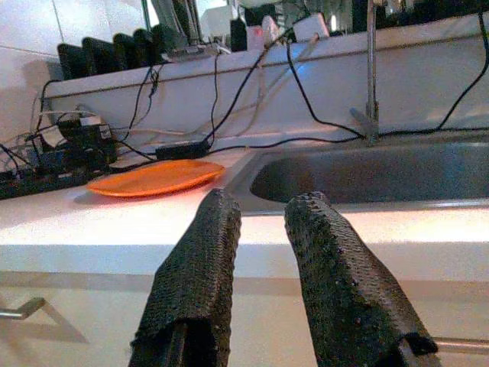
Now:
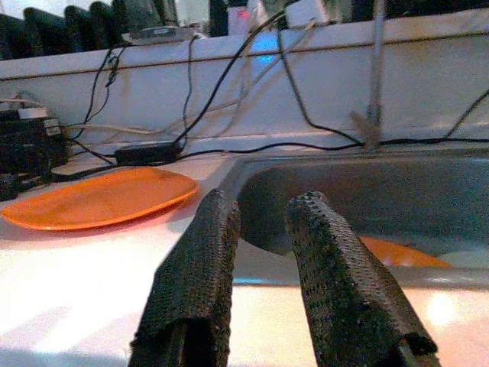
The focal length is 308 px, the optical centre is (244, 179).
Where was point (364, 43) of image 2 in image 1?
[360, 50]
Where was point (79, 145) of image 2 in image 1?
[126, 146]
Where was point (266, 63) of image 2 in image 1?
[278, 71]
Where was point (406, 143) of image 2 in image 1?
[403, 134]
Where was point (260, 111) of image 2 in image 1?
[275, 112]
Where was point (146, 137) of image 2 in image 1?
[180, 137]
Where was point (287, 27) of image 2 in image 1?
[295, 40]
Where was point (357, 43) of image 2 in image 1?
[354, 51]
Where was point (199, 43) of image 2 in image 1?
[222, 58]
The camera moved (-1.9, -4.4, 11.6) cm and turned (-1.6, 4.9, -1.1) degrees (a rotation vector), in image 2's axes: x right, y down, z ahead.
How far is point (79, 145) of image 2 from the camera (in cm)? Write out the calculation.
In image 1: (126, 146)
Lens distortion: small
Without the rotation = (126, 146) rotated by (1.6, -4.9, 1.1) degrees = (95, 133)
Parallax in x = 95 - 79 = 16 px
Pixels from centre = 95 - 244 = -149 px
Depth = (focal length × move right - pixels from centre × move ahead) / parallax = (308 × (-1.9) - (-149) × 11.6) / 16 = (-585.2 - (-1728.4)) / 16 = 1143.2 / 16 = 71.5 cm
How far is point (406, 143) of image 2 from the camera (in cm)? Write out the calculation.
In image 1: (403, 134)
Lens distortion: small
Without the rotation = (403, 134) rotated by (1.6, -4.9, 1.1) degrees = (372, 130)
Parallax in x = 372 - 406 = -34 px
Pixels from centre = 372 - 244 = 128 px
Depth = (focal length × move right - pixels from centre × move ahead) / parallax = (308 × (-1.9) - 128 × 11.6) / (-34) = (-585.2 - 1484.8) / (-34) = -2070 / (-34) = 60.9 cm
